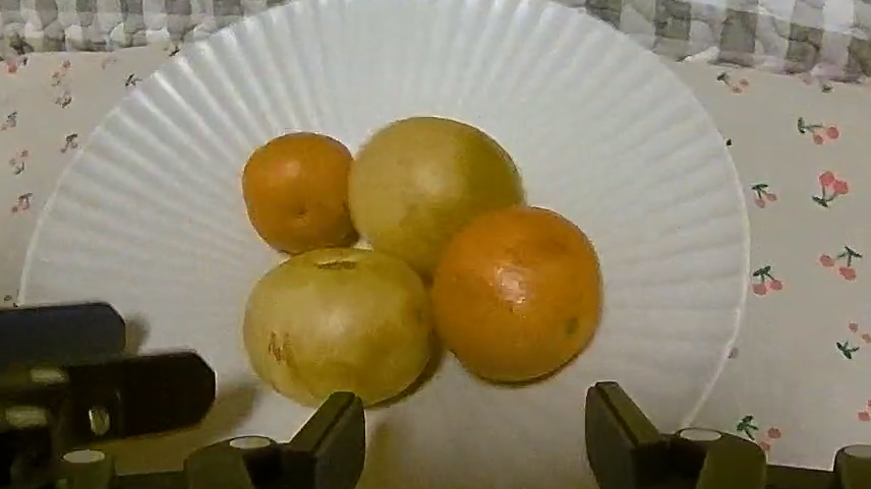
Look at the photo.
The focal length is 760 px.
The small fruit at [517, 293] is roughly 4 cm across.
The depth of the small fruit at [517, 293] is 18 cm.
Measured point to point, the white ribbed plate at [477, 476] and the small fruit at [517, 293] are 4 cm apart.
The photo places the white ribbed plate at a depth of 16 cm.
